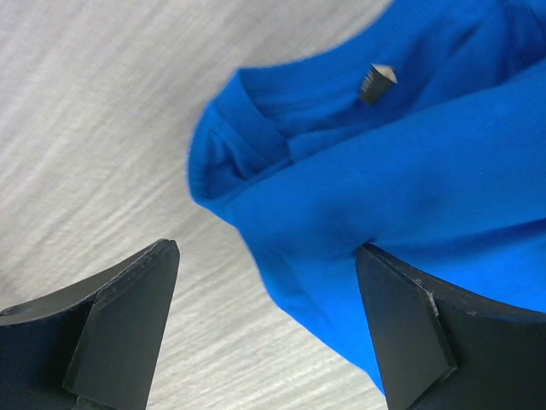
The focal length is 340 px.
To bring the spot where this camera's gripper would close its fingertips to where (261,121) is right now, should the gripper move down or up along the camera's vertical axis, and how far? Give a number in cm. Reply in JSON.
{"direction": "up", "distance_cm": 6.4}

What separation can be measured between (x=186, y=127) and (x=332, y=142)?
0.089 metres

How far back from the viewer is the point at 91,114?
0.210m

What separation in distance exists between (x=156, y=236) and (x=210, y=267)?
42 millimetres

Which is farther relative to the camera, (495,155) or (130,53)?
(130,53)

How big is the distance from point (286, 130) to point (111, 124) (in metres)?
0.113

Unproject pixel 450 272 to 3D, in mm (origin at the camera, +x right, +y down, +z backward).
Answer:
(75, 28, -142)

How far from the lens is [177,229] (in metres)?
0.221

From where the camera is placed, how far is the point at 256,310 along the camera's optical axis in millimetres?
226

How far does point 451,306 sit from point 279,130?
0.423 ft

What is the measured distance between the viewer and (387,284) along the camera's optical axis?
0.360ft

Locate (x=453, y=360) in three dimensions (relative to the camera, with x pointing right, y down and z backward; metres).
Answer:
(0.039, 0.033, -0.071)

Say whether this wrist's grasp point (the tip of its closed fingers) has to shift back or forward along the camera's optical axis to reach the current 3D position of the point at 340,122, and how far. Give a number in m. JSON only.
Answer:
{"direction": "forward", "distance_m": 0.025}

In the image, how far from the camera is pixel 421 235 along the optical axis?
0.132m

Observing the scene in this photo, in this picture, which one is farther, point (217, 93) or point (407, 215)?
point (217, 93)

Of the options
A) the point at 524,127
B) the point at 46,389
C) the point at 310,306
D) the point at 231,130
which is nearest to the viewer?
the point at 46,389

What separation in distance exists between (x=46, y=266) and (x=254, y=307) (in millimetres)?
165

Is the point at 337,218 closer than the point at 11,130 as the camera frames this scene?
Yes

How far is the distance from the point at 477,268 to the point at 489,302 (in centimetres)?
6.7

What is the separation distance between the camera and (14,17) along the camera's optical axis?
0.202 meters

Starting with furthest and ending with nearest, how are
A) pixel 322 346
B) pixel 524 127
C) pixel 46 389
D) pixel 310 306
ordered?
pixel 322 346
pixel 310 306
pixel 524 127
pixel 46 389

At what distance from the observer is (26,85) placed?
214mm

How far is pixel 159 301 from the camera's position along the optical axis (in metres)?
0.125

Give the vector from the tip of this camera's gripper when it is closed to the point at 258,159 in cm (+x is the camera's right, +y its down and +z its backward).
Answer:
(-0.5, -4.4, -3.5)

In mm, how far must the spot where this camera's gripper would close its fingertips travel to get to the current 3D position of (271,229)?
12

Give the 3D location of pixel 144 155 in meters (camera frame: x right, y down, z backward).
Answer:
(-0.082, -0.032, -0.211)

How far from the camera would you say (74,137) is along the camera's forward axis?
8.55 inches
